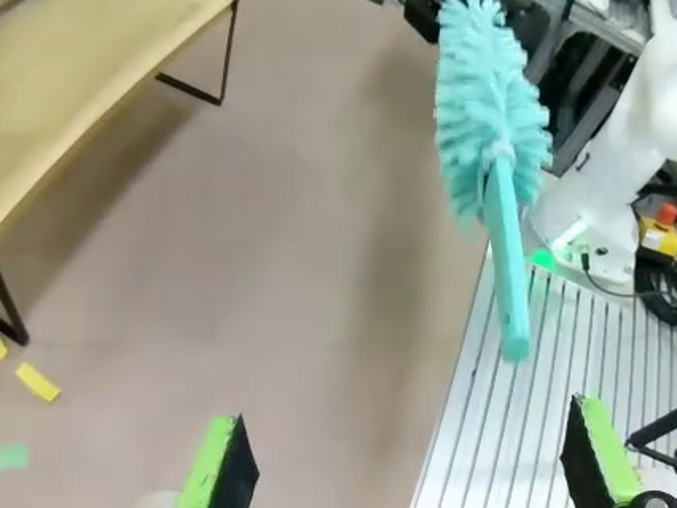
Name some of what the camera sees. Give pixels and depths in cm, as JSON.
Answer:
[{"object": "shelf", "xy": [27, 32], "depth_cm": 50.1}]

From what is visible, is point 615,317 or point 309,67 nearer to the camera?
point 309,67

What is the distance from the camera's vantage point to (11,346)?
0.489 m

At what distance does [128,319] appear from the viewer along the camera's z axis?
0.542 metres

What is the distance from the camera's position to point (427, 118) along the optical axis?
839 millimetres

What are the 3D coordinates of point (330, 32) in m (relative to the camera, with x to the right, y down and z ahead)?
(-0.016, -0.362, 0.900)

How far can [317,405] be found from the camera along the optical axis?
0.546 metres

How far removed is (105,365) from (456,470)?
1.465 feet

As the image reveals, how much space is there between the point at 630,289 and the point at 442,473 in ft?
1.665

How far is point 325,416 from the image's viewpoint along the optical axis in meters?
0.542

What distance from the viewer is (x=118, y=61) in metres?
0.507

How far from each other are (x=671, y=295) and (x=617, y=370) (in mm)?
235

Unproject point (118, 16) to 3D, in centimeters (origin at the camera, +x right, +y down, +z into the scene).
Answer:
(-23.4, -24.8, 54.4)

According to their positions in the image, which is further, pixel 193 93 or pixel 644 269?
pixel 644 269

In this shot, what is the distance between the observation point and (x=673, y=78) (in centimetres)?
62.6

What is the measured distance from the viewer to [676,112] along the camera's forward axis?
2.064 feet

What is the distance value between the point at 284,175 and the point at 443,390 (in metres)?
0.316

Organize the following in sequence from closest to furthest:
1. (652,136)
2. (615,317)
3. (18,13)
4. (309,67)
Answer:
(18,13)
(652,136)
(309,67)
(615,317)
